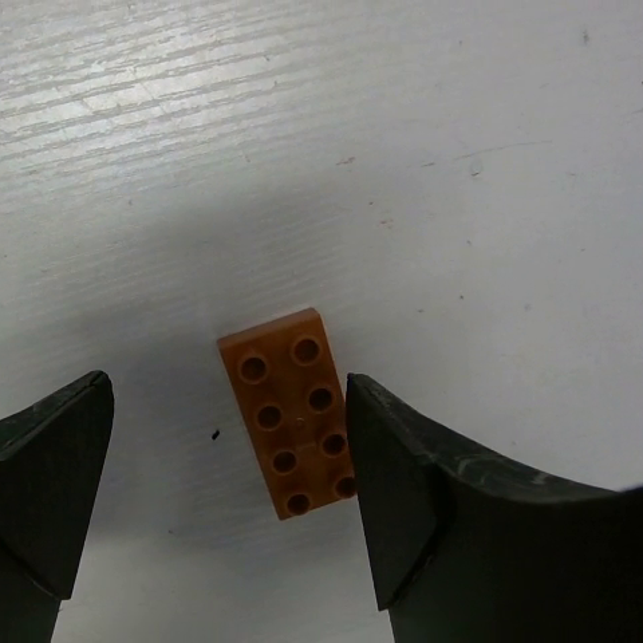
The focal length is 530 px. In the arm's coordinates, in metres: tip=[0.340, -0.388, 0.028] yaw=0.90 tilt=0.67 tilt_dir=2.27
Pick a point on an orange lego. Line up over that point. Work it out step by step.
Orange lego: pixel (280, 369)
Going straight down, the gripper lands at: (224, 377)
Offset right in the image: about 0.017 m
Offset up in the image: about 0.003 m
Image right, in the arm's axes = (cos(yaw), sin(yaw)) = (cos(0.90), sin(0.90)) = (0.622, 0.783)
Image up, in the arm's axes = (-sin(yaw), cos(yaw)) = (-0.783, 0.622)
Move = offset right * image right + offset up * image up = 0.017 * (0.622, 0.783) + 0.003 * (-0.783, 0.622) = (0.008, 0.015) m
Target = tip + move = (0.340, -0.388) + (0.008, 0.015) = (0.348, -0.373) m
Distance to move = sqrt(0.008^2 + 0.015^2) = 0.017 m
Lined up before moving (within 0.02 m)? 0.017 < 0.02, so yes
